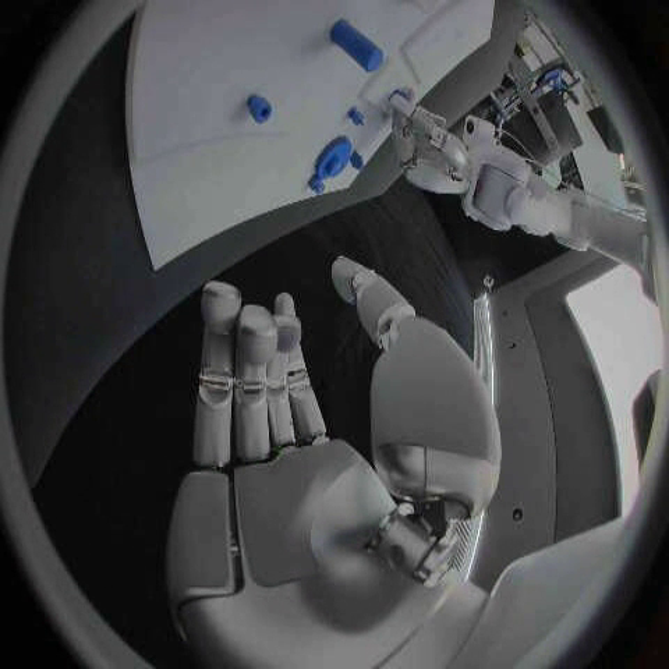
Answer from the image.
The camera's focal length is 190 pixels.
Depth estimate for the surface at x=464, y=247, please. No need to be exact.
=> 228 cm
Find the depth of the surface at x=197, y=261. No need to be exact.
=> 20 cm
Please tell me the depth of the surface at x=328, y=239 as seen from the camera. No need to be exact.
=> 85 cm
